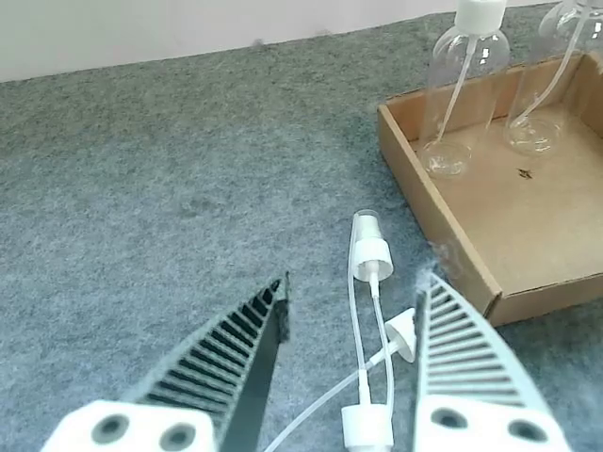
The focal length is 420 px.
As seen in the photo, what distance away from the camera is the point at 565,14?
8.99 inches

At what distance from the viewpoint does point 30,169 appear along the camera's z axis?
34.9 cm

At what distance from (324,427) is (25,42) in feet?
1.437

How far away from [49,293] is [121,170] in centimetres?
10.8

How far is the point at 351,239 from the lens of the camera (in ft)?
0.866

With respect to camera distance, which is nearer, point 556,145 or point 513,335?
point 513,335

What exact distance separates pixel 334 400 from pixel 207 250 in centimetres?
12.4

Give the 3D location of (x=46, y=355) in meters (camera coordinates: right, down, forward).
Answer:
(-0.148, 0.075, 0.249)

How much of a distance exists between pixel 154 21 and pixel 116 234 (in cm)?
22.3

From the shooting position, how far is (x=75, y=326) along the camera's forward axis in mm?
258

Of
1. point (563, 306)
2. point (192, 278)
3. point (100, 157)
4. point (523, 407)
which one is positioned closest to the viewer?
point (523, 407)

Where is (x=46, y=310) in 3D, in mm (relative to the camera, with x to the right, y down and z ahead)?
(-159, 52, 267)

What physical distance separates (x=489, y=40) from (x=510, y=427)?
0.672 ft

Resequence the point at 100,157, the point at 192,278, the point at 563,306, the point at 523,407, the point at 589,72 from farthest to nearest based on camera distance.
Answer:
the point at 100,157
the point at 589,72
the point at 192,278
the point at 563,306
the point at 523,407

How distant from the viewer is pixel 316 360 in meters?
0.228

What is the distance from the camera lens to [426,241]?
0.263m

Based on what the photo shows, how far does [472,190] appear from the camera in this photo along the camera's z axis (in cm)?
28.1

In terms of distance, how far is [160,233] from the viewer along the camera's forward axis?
0.963ft

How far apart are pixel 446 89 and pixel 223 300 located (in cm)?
17.9

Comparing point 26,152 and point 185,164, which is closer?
point 185,164

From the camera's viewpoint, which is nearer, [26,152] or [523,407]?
[523,407]

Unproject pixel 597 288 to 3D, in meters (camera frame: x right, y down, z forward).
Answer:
(0.147, 0.031, 0.211)

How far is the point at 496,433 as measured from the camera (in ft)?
0.236
